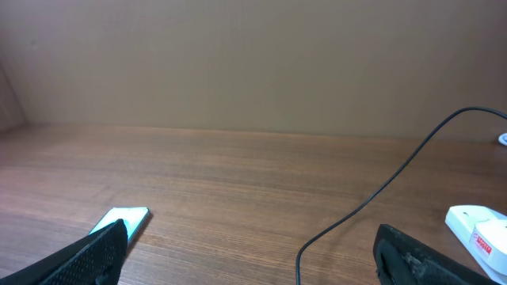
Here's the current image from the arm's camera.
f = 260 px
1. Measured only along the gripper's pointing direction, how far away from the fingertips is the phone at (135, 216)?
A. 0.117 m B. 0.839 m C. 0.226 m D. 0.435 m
C
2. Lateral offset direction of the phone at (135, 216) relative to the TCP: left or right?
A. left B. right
A
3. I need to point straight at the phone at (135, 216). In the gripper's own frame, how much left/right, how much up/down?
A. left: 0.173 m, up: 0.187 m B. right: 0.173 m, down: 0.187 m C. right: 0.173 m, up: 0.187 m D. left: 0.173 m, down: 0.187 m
D
